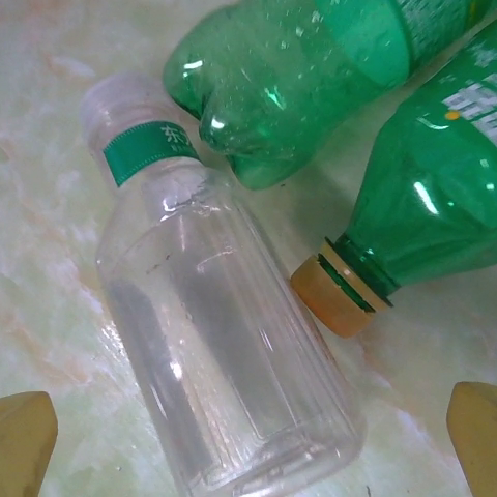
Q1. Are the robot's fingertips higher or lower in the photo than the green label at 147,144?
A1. In the photo, the robot's fingertips appear lower than the green label at 147,144.

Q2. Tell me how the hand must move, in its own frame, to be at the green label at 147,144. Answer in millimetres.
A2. In the end effector's own frame, reaching the green label at 147,144 takes a move of 37 mm to the left, 45 mm up and 82 mm forward.

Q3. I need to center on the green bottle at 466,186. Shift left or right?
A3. I'm going with right.

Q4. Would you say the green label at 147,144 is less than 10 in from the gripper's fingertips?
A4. yes

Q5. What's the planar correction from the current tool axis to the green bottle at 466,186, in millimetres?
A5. It's 58 mm to the right and 42 mm up.

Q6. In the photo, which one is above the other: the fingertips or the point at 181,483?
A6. The fingertips appear above the point at 181,483 in the photo.

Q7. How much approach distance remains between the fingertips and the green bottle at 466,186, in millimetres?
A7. 36 mm along the approach axis.

